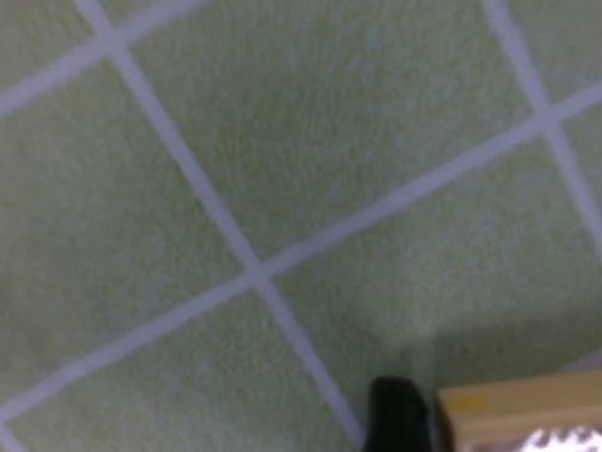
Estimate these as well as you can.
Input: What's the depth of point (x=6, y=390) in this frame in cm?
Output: Point (x=6, y=390) sits about 12.7 cm away.
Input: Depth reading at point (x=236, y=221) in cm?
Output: Close to 12.1 cm.
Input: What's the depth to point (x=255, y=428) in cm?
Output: Roughly 13.2 cm from the viewpoint.
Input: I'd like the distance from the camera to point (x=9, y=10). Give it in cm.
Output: 11.1 cm.
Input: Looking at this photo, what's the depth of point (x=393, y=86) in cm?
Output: Point (x=393, y=86) sits about 11.6 cm away.
